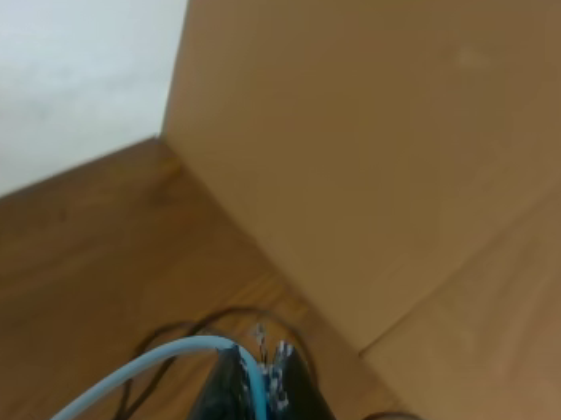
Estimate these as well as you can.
The estimated depth of pixel (8, 24) from the camera is 0.44 metres.
Judging by eye, pixel (161, 43) is 0.60 metres from the camera.
Of the two, pixel (491, 376) and pixel (327, 323), the one nearest the camera is pixel (491, 376).
The depth at pixel (501, 164) is 0.42 metres.
A straight line from pixel (62, 387) to pixel (180, 385) would be 0.12 metres long.
